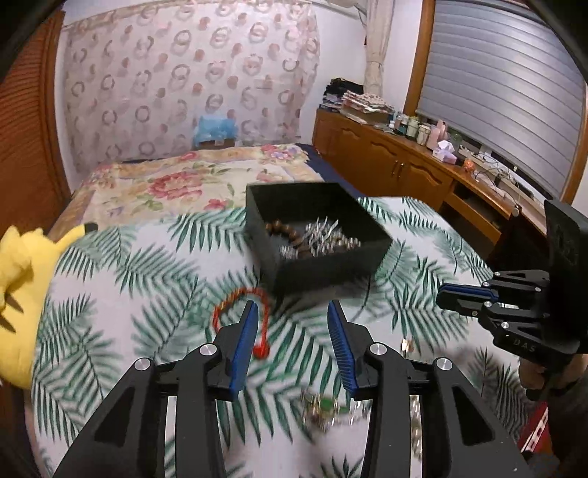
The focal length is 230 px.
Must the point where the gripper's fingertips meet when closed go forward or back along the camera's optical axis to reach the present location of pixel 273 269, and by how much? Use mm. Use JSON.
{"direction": "forward", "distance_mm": 60}

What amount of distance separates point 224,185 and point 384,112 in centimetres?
139.8

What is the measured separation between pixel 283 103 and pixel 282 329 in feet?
6.88

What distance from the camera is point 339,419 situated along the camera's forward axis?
139 mm

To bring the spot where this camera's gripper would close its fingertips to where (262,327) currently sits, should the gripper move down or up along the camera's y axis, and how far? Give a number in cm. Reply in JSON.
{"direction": "down", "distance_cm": 3.3}

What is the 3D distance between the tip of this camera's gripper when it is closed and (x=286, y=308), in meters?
0.08

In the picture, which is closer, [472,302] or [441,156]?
[472,302]

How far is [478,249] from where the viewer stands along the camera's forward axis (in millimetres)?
1097

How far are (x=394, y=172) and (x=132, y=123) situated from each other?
6.834 feet

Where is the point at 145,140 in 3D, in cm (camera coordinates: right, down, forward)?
(-126.4, -93.1, 145.2)

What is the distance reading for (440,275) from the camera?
27.6cm

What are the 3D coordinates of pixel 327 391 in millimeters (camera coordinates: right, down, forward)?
(27, 114, 156)

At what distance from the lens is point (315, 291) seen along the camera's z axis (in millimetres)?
231

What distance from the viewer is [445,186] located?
1.04m

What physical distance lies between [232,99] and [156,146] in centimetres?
77.3

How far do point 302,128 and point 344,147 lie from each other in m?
0.56

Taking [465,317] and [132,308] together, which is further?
[465,317]

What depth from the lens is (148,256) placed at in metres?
0.23

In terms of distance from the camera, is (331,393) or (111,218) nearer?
(331,393)

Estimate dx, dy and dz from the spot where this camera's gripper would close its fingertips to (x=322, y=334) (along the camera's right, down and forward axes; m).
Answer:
(0.026, 0.042, 0.065)

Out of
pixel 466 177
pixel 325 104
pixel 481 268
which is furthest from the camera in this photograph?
pixel 325 104

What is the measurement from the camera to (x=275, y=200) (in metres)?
0.28

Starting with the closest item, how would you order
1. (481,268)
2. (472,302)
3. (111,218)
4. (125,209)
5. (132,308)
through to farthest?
1. (472,302)
2. (132,308)
3. (481,268)
4. (111,218)
5. (125,209)

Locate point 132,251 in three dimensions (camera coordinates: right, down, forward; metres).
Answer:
(-0.201, 0.002, 0.228)

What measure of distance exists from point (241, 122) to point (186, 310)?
6.549 ft

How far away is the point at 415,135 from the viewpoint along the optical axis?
4.631 ft

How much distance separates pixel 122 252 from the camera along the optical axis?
224 mm
